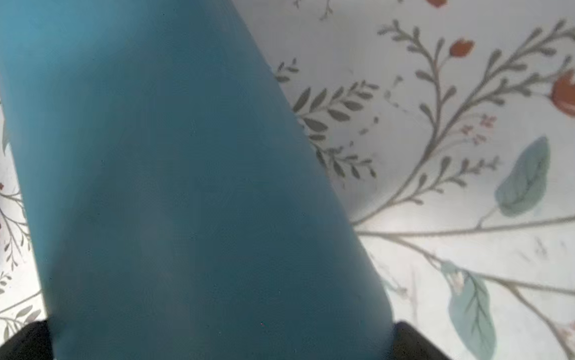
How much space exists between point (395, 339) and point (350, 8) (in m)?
0.122

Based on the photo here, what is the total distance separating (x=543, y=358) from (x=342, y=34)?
0.462 ft

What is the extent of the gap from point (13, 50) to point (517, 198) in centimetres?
18.6

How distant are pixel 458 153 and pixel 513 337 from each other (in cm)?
6.8

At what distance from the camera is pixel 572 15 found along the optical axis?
0.487 feet

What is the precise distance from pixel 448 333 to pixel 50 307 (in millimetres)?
147

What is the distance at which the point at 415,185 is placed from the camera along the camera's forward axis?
0.155 metres

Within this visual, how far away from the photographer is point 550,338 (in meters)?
0.154

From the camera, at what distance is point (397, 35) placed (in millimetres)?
152

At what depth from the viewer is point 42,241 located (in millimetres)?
80

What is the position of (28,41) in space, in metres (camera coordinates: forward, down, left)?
(0.082, -0.037, 0.074)

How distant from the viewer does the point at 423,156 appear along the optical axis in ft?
0.505

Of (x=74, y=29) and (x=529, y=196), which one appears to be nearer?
(x=74, y=29)

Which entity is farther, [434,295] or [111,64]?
[434,295]

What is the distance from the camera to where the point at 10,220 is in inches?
6.59

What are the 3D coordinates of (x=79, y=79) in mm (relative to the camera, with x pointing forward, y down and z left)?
(77, -24, 54)

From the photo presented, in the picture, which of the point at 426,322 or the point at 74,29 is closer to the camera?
the point at 74,29

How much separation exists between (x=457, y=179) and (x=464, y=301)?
0.148 ft

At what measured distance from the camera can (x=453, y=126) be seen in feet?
0.501

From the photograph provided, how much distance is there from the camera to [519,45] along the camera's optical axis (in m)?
0.150

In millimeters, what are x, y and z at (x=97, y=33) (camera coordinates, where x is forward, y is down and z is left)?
(79, -36, 50)
